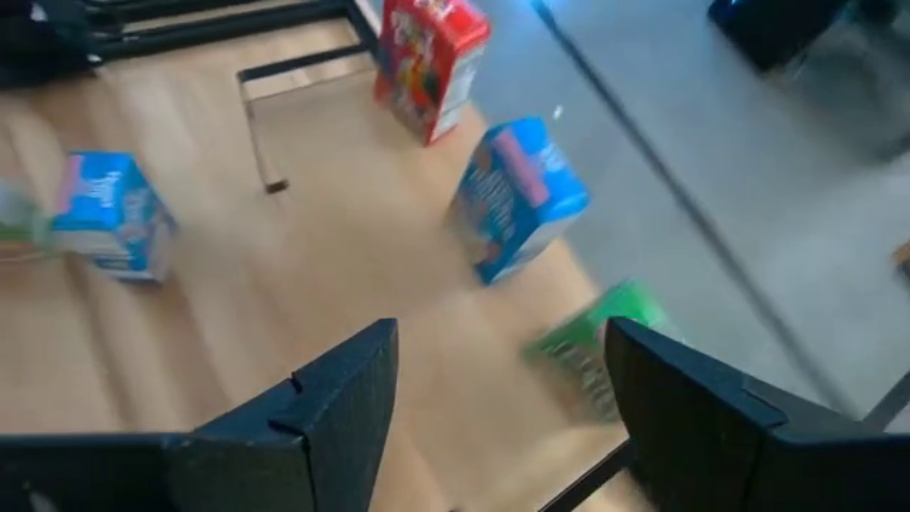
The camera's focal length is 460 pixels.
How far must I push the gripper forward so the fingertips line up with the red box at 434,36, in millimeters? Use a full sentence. In the gripper's forward direction, the gap from the tips to the red box at 434,36 measures 270 millimeters.
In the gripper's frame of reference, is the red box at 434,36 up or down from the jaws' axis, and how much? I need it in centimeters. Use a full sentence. For the arm to point straight at the red box at 434,36, its up/down shift in the tool frame is 8.8 centimeters up.
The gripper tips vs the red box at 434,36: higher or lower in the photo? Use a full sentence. The gripper tips are lower in the photo.
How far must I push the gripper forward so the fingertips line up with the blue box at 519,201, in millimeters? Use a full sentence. In the gripper's forward direction, the gap from the tips to the blue box at 519,201 measures 193 millimeters.
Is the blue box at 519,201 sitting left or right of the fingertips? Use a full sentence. To reach the blue box at 519,201, the hand has to go right.
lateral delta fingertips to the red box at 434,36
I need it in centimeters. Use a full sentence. Measured sideways from the fingers, the position of the red box at 434,36 is 3.3 centimeters left.
